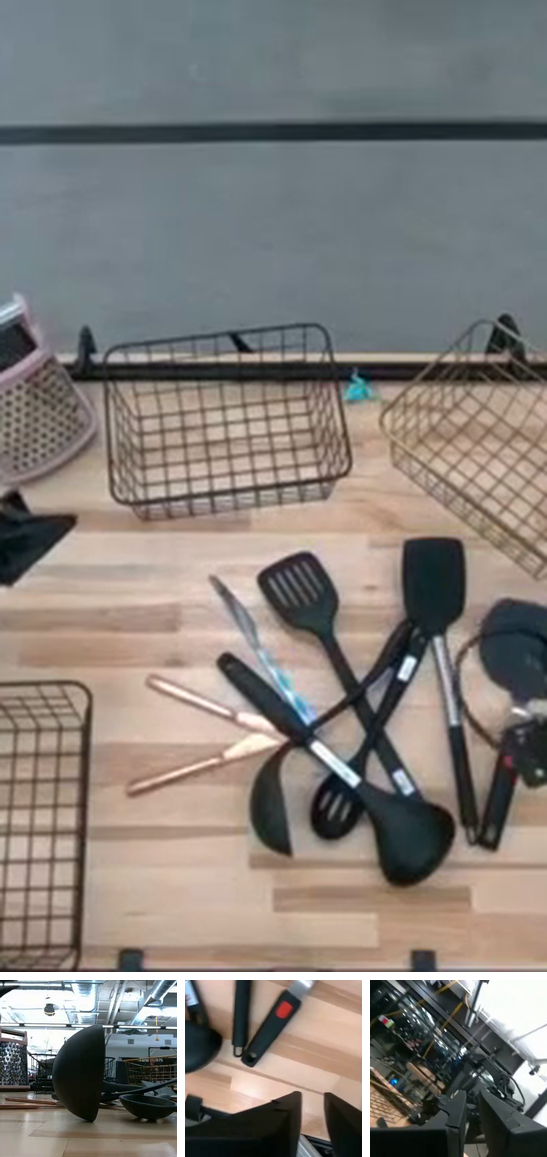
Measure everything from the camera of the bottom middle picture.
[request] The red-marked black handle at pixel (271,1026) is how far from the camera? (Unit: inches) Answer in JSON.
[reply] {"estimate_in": 8.5}
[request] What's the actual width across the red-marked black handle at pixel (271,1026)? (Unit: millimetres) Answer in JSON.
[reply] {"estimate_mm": 23}
